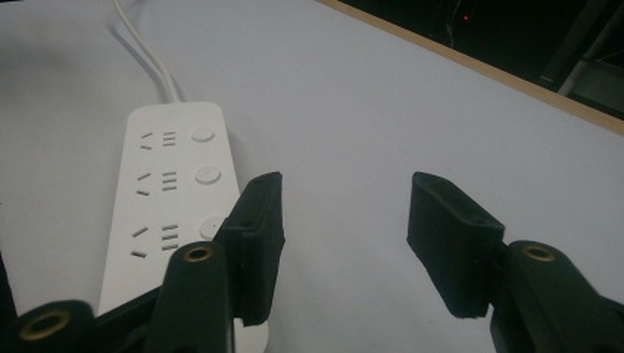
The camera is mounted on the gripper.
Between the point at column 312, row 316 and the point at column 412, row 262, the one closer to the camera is the point at column 312, row 316.
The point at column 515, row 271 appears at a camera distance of 2.5 in.
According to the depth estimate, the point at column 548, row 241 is 9.0 in from the camera.
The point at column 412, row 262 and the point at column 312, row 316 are 2.9 in apart.
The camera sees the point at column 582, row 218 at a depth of 9.8 in.
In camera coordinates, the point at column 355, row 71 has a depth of 15.7 in.
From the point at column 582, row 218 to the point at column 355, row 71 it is 10.7 in.
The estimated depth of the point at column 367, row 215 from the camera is 9.0 in.
